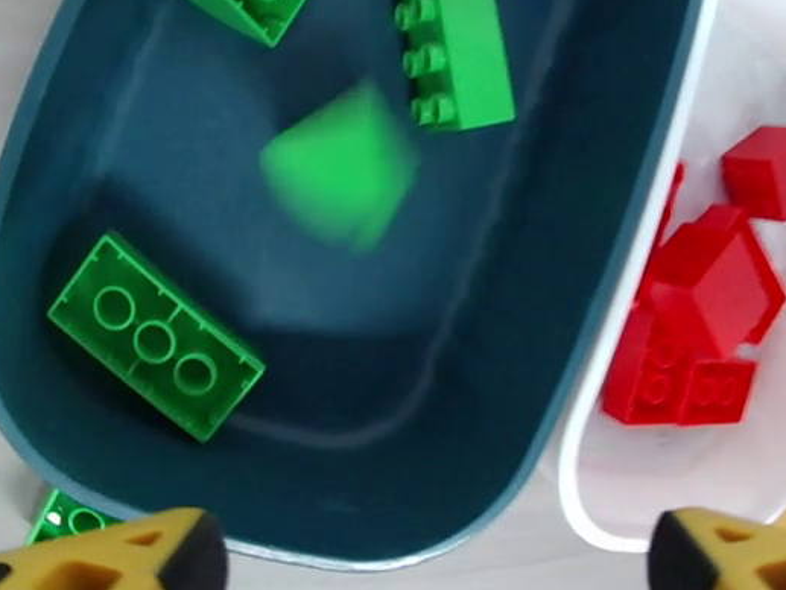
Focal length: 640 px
Query: Suppose the frame were flipped horizontally; would the small green lego at 453,61 then be leftward of the green brick at 61,516?
Result: Yes
Query: If the image is given a quarter turn counterclockwise, would the green brick at 61,516 end up above or below the small green lego at 453,61?
Result: Below
